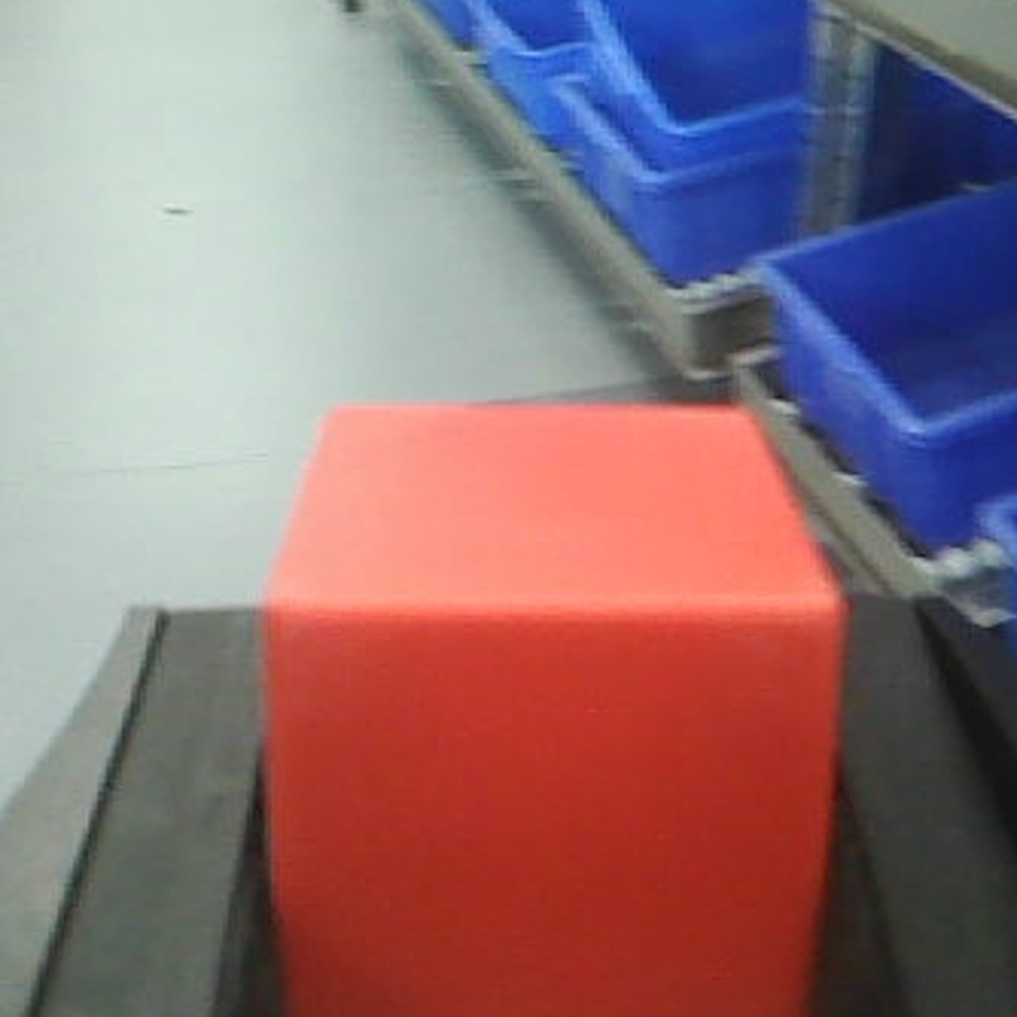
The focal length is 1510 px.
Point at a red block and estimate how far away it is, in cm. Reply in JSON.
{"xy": [552, 622], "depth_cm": 8.5}
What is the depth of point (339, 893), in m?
0.08
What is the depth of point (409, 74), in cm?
291.0
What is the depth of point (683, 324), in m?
1.74
